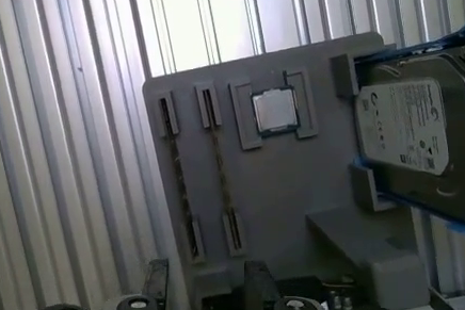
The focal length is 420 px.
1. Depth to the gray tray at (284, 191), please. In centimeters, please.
The distance between the lens and the gray tray at (284, 191) is 36.1 cm.
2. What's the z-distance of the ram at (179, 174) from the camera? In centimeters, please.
The depth of the ram at (179, 174) is 36.1 cm.
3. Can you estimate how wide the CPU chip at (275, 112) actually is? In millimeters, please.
The width across the CPU chip at (275, 112) works out to 34 mm.
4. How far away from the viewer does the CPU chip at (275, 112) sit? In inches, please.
Seen from the camera, the CPU chip at (275, 112) lies at a depth of 13.5 in.
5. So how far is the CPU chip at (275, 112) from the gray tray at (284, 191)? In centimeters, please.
distance from the CPU chip at (275, 112) to the gray tray at (284, 191) is roughly 6.9 cm
